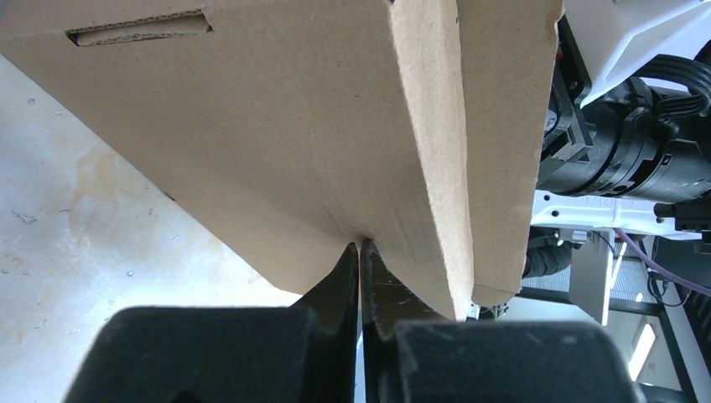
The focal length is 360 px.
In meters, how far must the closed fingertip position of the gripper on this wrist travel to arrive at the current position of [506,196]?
0.064

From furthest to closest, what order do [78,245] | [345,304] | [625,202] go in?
[625,202] → [78,245] → [345,304]

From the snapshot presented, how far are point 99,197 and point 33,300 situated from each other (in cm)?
4.2

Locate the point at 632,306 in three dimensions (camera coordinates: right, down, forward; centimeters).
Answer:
(263.5, 102.2, 347.8)

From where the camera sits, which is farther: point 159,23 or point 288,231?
point 288,231

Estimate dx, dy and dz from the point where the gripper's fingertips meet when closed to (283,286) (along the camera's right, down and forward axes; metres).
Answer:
(-0.056, 0.042, 0.110)

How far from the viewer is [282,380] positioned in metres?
0.030

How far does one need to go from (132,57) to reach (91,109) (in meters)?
0.046

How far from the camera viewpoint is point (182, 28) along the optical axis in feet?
0.273

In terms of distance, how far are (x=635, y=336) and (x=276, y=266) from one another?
4.111 meters

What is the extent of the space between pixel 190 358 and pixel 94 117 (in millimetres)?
140

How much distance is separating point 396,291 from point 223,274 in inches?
6.08

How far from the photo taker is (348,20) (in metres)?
0.067

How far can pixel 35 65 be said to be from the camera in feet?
0.379

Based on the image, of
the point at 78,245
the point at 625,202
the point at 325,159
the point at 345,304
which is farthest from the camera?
the point at 625,202

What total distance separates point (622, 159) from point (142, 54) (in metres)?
0.186

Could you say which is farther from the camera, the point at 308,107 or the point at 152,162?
the point at 152,162

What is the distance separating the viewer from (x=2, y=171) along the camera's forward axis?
118mm

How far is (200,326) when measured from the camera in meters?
0.033

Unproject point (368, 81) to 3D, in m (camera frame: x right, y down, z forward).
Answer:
(0.002, -0.026, 0.079)

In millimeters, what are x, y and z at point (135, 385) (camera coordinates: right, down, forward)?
(-19, 15, 30)

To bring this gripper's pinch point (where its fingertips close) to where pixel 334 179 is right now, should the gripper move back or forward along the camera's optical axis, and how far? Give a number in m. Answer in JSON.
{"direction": "back", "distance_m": 0.032}

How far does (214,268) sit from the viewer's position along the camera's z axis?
208mm

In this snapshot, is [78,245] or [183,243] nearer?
[78,245]

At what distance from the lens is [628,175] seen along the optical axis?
0.537 ft

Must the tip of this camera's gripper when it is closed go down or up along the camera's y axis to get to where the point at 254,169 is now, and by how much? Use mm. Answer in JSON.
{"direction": "up", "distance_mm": 31}

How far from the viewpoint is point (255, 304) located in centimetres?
24.5
